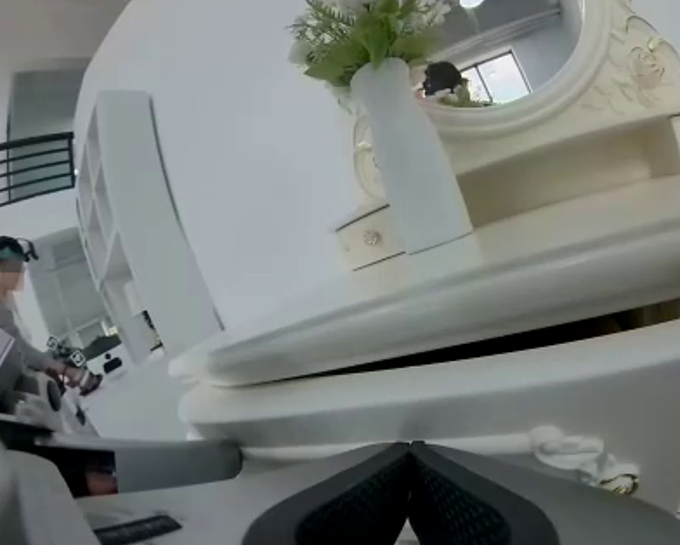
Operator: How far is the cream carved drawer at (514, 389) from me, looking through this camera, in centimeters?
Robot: 7.6
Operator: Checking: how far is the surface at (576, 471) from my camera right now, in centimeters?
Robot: 5.8
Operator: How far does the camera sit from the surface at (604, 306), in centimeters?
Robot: 6.8
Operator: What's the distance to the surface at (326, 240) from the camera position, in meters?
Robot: 0.639
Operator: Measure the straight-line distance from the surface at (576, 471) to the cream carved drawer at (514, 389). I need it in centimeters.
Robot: 5.0
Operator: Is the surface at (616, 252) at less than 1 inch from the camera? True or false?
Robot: False.
